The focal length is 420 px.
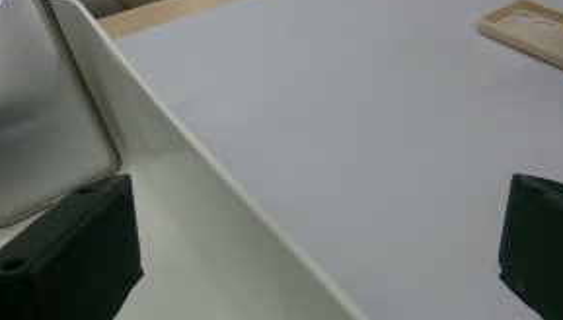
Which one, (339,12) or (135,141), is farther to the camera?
(339,12)

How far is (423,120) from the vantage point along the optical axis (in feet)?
1.014

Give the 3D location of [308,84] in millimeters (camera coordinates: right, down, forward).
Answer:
(22, -60, 340)

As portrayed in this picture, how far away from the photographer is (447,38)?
15.66 inches

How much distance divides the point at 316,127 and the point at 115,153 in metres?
0.134

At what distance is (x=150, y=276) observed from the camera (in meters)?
0.214

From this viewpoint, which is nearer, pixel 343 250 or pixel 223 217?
pixel 223 217

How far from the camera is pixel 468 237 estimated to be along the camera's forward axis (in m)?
0.233

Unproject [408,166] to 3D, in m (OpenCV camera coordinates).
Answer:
(0.082, 0.004, 0.273)

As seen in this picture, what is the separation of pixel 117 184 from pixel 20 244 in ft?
0.082

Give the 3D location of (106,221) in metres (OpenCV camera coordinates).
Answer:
(-0.034, 0.012, 0.082)

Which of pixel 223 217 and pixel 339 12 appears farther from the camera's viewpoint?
pixel 339 12

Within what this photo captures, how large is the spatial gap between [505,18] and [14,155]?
44.2 cm

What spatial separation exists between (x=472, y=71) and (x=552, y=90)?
6.3cm

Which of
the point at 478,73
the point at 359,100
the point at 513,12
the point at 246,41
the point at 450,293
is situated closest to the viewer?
the point at 450,293

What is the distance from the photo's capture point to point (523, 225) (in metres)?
0.086

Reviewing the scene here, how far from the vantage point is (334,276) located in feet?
0.703

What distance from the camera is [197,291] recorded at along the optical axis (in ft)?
0.684

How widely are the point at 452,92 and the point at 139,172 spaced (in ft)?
0.797

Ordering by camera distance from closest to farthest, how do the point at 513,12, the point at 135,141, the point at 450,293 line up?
the point at 450,293 < the point at 135,141 < the point at 513,12

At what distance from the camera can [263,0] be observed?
45.7 centimetres

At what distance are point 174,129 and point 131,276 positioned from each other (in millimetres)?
75

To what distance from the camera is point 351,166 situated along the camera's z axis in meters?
0.273
